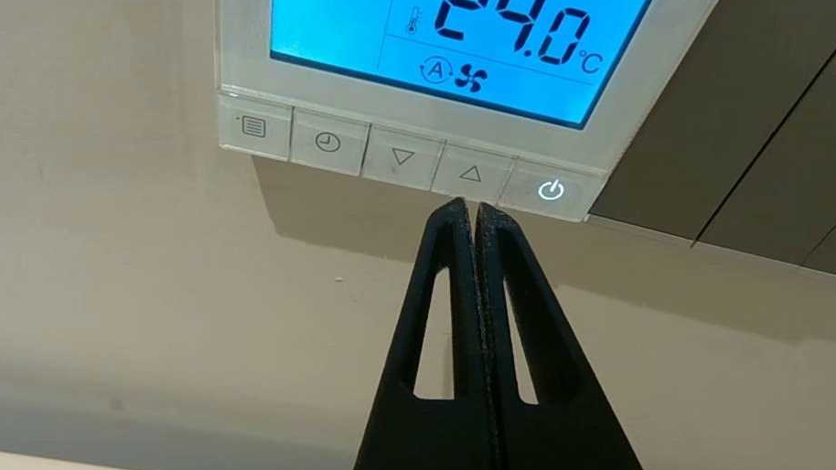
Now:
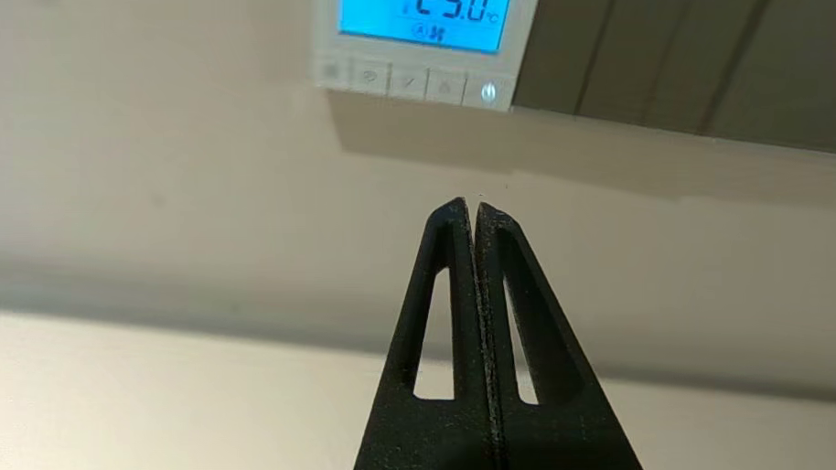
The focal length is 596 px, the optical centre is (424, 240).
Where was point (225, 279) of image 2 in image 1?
[95, 377]
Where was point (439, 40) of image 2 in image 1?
[473, 92]
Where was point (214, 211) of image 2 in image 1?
[67, 296]
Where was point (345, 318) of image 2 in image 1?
[275, 433]
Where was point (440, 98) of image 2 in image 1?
[459, 191]
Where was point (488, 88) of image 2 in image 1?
[553, 184]
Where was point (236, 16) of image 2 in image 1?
out of view
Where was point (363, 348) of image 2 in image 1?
out of view
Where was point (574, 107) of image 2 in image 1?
[699, 227]
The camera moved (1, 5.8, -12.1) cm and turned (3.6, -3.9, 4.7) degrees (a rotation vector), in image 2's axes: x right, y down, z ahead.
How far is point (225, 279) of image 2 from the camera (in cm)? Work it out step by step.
Match in image 1: (95, 377)
Lens distortion: small
With the camera's turn undone = (95, 377) rotated by (-3.6, 3.9, -4.7) degrees = (154, 436)
Shift in y = 436 − 279 = 157 px
Pixels from centre = 436 − 240 = 196 px
Depth = (focal length × move down − pixels from centre × move ahead) / shift = (596 × 5.8 − 196 × (-12.1)) / 157 = (3456.8 − (-2371.6)) / 157 = 5828.4 / 157 = 37.1 cm
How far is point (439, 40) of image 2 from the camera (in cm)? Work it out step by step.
Match in image 1: (473, 92)
Lens distortion: small
With the camera's turn undone = (473, 92) rotated by (-3.6, 3.9, -4.7) degrees = (502, 125)
Shift in y = 125 − 40 = 85 px
Pixels from centre = 125 − 240 = -115 px
Depth = (focal length × move down − pixels from centre × move ahead) / shift = (596 × 5.8 − (-115) × (-12.1)) / 85 = (3456.8 − 1391.5) / 85 = 2065.3 / 85 = 24.3 cm
